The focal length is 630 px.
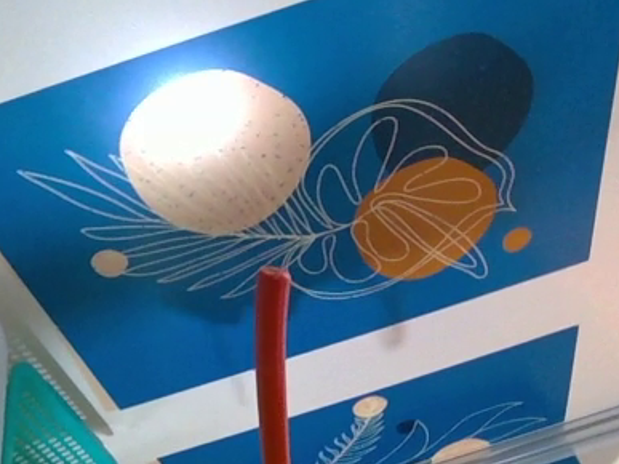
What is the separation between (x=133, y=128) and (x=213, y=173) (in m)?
0.085

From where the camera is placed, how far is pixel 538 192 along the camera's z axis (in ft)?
2.311

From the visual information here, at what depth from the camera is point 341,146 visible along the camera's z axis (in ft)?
1.982

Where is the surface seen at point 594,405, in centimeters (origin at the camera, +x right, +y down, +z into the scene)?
(46.4, 28.3, 102.8)

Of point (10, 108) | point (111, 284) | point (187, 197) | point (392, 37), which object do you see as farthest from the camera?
point (111, 284)

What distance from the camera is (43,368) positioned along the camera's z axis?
689mm

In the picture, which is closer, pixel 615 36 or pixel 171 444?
pixel 615 36

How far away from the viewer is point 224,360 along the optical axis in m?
0.753

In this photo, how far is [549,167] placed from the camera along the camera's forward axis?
26.97 inches

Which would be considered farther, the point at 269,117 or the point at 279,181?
the point at 279,181

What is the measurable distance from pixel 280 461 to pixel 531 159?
2.120 ft

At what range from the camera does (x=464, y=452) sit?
1028mm

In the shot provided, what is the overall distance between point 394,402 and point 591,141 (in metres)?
0.433

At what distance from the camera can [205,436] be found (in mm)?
838

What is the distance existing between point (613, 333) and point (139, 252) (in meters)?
0.680

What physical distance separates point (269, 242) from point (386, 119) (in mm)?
170

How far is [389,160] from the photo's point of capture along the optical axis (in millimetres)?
629

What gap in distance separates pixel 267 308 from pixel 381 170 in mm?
572

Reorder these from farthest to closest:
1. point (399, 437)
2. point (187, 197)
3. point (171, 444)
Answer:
point (399, 437)
point (171, 444)
point (187, 197)

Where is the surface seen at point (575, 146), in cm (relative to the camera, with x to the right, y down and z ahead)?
(27.3, -8.7, 67.5)

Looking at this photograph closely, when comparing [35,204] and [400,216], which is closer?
[35,204]

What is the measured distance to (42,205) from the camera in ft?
1.848

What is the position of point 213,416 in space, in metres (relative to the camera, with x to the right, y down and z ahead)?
(-0.128, 0.246, 0.816)
